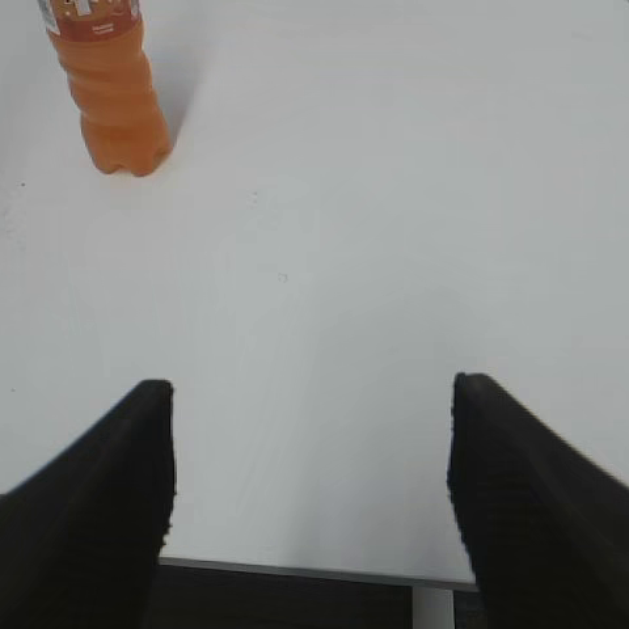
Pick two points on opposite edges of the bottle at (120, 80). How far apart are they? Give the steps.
Real size ≈ 5.3 cm
Edge pixels: (71, 92), (149, 74)
Apparent size = √((149 - 71)² + (92 - 74)²) = 80 px
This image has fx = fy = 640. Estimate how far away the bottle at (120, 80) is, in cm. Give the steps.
Depth = focal length × real size / apparent size = 640 × 5.3 / 80 = 42.4 cm
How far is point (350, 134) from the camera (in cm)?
53.3
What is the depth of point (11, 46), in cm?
59.6
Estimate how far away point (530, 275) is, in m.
0.447
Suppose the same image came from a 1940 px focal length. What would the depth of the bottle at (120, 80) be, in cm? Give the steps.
Depth = focal length × real size / apparent size = 1940 × 5.3 / 80 = 128.5 cm
